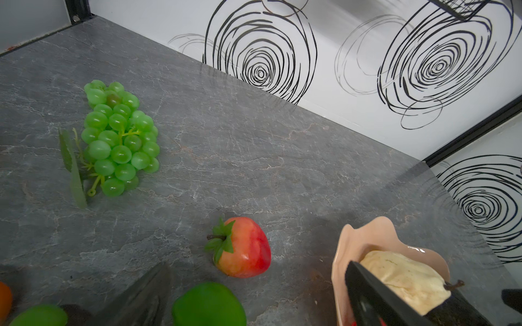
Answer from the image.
I want to know how far the strawberry is from the camera. 18.5 cm
Tell me if the strawberry would slide into a 3 cm opening without touching the sides. Nope
